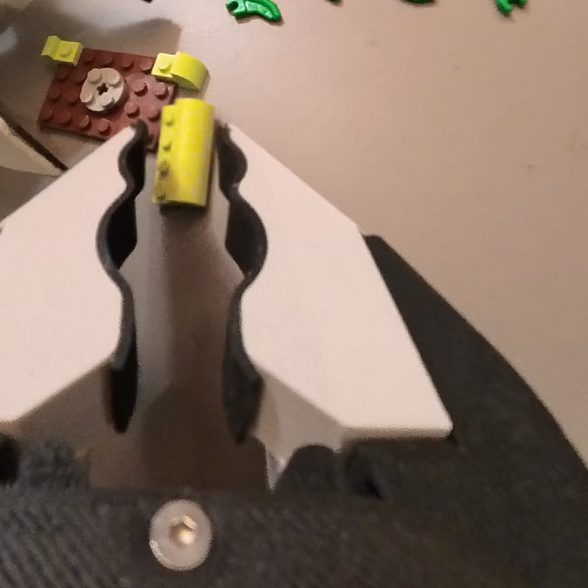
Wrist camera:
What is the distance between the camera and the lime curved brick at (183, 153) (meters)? Close to 0.14 m.
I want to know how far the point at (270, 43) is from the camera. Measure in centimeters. About 16 cm from the camera.
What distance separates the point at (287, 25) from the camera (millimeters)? 156 mm from the camera.
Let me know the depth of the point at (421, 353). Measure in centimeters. About 8 cm.
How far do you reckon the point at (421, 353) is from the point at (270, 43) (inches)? Just about 5 in.
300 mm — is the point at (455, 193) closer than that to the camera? yes
